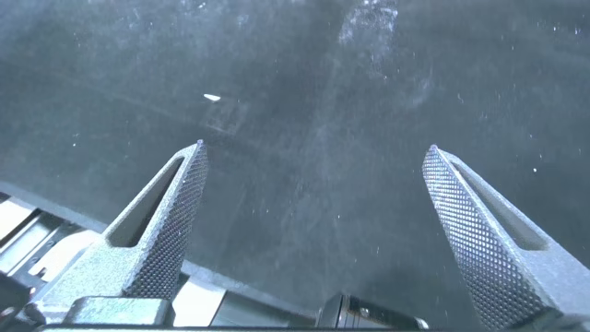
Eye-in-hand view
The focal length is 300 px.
lens-to-point (16, 210) distance	400 millimetres.
point (152, 204) distance from viewpoint	96 millimetres.
point (516, 17) camera depth	347 millimetres.
true distance point (463, 54) to point (365, 78)	115 millimetres.
